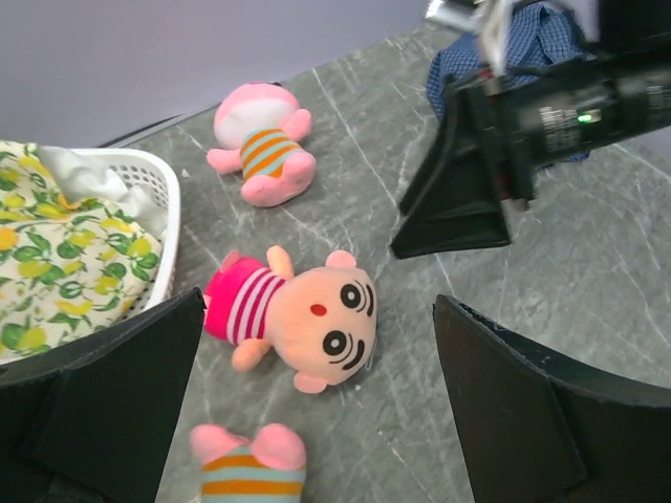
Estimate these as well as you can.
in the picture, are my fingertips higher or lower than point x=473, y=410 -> In the picture, the fingertips appear higher than point x=473, y=410.
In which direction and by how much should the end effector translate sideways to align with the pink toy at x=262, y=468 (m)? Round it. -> The lateral shift required before the jaws line up with the pink toy at x=262, y=468 is 0.05 metres to the left.
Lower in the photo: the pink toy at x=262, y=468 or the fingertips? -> In the photo, the pink toy at x=262, y=468 appears lower than the fingertips.
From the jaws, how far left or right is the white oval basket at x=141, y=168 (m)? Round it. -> The lateral shift required before the jaws line up with the white oval basket at x=141, y=168 is 0.21 metres to the left.
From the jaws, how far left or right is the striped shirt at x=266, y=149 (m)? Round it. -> The left/right displacement of the striped shirt at x=266, y=149 relative to the tool tip is 0.08 metres to the left.
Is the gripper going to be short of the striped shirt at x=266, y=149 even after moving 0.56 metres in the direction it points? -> no
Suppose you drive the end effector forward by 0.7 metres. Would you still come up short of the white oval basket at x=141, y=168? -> no
